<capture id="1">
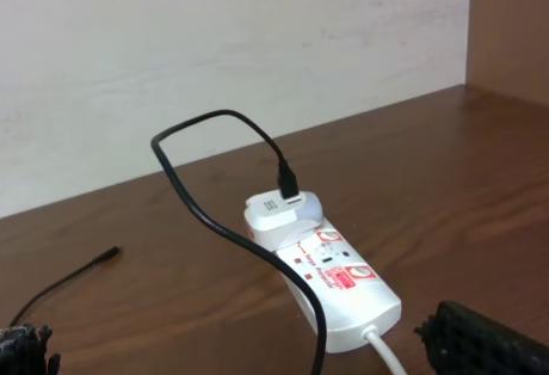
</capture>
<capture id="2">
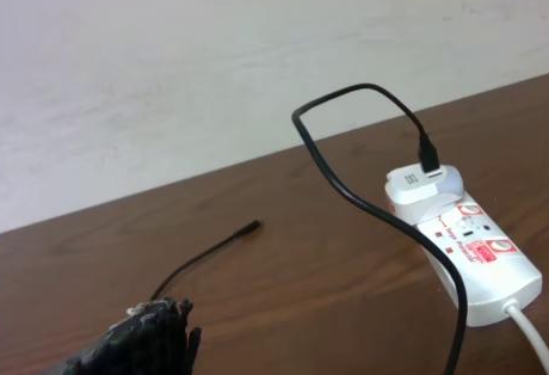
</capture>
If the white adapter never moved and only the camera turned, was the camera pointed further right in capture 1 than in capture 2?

yes

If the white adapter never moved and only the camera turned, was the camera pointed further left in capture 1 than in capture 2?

no

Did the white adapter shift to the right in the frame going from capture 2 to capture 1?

no

